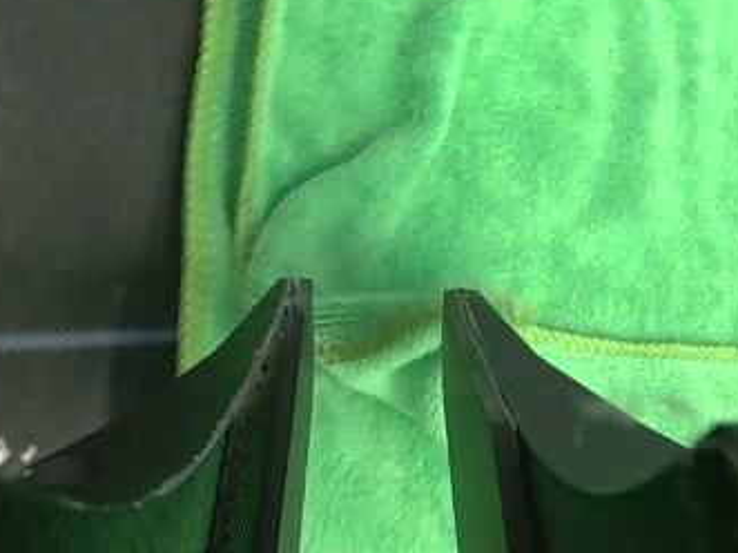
Report the depth value at the spot at pixel 723,219. [millimeters]
280mm
i need the depth for the spot at pixel 500,246
[millimeters]
237mm
Compute the norm of the vector from the spot at pixel 732,110 to the spot at pixel 723,219. [millimeters]
39mm
Tell me the distance from the camera to the spot at pixel 484,382. [millimeters]
100mm
Depth of the spot at pixel 618,68 from the viewer in millimeters?
263mm
How far off is the spot at pixel 732,110 from whoever took this picture in millimeters?
287mm
depth from camera for the spot at pixel 1,166
[millimeters]
184mm
Tell me the distance from the viewpoint to the spot at pixel 224,99. [millimeters]
201mm
